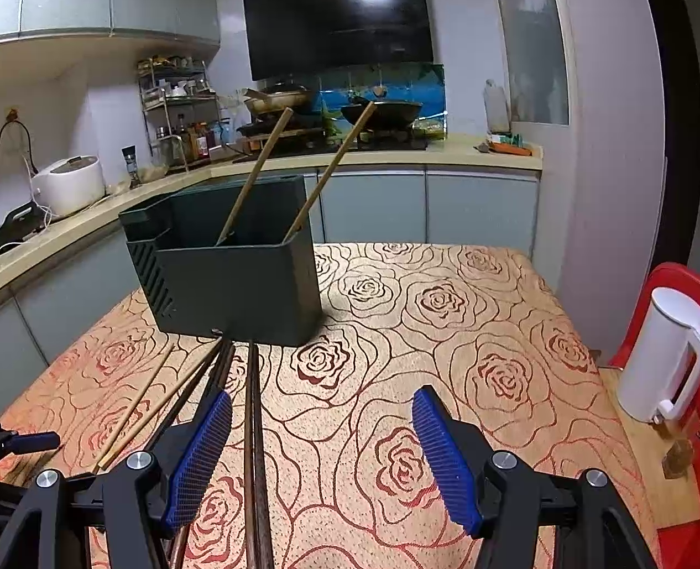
Input: what depth is the surface at column 104, row 458 at
Output: about 0.207 m
Input: Need depth of the surface at column 364, row 424 from the camera.
Output: about 0.250 m
Input: nearer the camera? the surface at column 418, row 561 or the surface at column 387, row 145
Output: the surface at column 418, row 561
Input: farther from camera: the surface at column 178, row 115 or the surface at column 105, row 386?
Output: the surface at column 178, row 115
